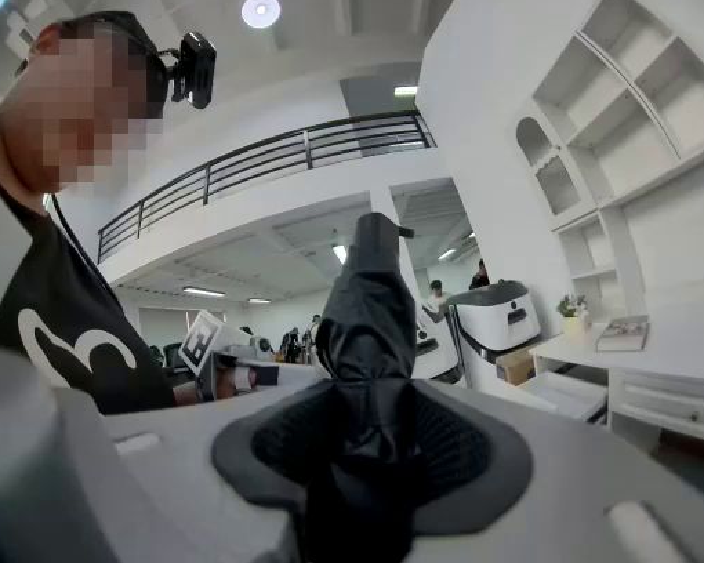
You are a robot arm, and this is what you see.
closer to camera: the umbrella at 367,326 or the surface at 343,95?
Answer:
umbrella at 367,326
Is the surface at 500,209 further back in the scene than the surface at 512,313?
Answer:
yes
The surface at 409,210 is further than the surface at 463,382 by how much, in feet? Leave out the unit.
Answer:
7.0
